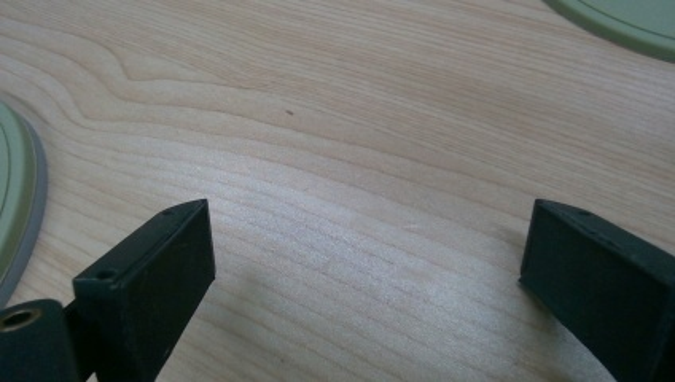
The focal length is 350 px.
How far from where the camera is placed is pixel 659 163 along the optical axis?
0.352 feet

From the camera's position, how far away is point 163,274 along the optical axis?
0.217 feet

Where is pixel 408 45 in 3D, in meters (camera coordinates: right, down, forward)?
(0.029, -0.060, 0.142)

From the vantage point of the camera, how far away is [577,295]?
2.75 inches

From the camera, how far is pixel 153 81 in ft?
0.496

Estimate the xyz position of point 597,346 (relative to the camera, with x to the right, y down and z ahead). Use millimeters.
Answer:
(50, 30, 66)

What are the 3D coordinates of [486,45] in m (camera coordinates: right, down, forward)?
(0.060, -0.058, 0.137)

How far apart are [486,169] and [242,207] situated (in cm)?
8.2

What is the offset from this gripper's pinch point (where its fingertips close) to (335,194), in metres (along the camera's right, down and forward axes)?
(-0.009, -0.005, 0.003)

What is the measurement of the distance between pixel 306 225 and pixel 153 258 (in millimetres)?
54

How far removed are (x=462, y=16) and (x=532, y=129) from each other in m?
0.062

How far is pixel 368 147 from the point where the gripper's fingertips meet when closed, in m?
0.024

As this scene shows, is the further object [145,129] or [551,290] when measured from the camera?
[145,129]

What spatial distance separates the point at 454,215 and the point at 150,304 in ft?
0.278

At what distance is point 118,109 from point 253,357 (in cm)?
11.8

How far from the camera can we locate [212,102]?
0.141m

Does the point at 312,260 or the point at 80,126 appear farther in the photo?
the point at 80,126

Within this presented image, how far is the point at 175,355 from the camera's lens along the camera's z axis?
3.89 inches

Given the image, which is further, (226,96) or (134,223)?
(226,96)

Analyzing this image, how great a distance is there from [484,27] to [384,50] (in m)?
0.042

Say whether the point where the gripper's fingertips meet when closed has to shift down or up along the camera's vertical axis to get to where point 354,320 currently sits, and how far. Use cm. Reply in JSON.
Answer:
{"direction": "down", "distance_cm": 3.0}

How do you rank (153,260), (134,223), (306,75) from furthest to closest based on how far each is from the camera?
(306,75)
(134,223)
(153,260)

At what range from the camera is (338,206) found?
0.114 m

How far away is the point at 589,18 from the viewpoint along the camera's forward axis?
133mm

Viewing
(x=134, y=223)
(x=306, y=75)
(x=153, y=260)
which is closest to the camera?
(x=153, y=260)

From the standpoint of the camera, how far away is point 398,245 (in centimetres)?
10.5

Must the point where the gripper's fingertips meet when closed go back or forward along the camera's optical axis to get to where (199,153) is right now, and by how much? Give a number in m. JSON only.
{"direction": "forward", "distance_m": 0.018}
